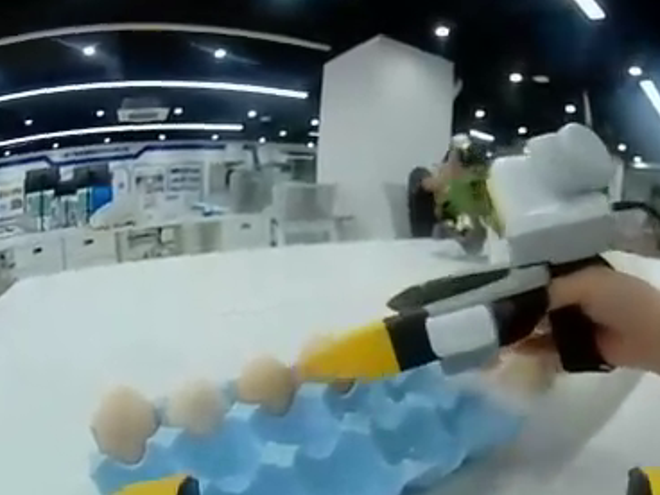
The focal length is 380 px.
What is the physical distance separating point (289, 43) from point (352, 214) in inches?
88.05

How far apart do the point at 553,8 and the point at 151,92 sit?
5451 millimetres

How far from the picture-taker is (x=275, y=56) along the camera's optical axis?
14.428 feet

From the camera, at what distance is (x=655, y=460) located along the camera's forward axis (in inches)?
6.17

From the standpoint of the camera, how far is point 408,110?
3.660m

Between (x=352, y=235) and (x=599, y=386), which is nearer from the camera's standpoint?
(x=599, y=386)

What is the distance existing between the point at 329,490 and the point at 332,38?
4.542 m

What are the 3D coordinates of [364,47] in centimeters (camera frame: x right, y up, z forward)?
(26.7, 210.9, 360.5)

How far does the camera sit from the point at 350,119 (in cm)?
386.4

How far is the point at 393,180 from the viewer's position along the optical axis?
3.654 metres

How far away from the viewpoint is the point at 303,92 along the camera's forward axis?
5.262 meters

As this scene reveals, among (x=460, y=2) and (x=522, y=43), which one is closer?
(x=460, y=2)

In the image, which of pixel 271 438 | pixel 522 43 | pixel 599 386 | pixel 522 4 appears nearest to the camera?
pixel 271 438

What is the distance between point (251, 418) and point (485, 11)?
156.44 inches

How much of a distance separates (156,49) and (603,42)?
16.243ft

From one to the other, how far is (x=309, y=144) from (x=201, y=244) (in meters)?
3.503

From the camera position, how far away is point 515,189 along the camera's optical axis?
190 mm

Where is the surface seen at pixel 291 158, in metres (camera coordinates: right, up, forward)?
(-0.676, 1.485, 6.266)

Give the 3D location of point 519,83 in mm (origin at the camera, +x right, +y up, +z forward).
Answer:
(2259, 2183, 4095)

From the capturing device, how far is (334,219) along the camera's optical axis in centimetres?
341.4

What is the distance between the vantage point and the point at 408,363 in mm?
194

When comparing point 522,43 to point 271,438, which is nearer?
point 271,438

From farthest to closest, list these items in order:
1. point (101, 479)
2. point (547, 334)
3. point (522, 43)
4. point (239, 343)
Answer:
point (522, 43) → point (239, 343) → point (547, 334) → point (101, 479)
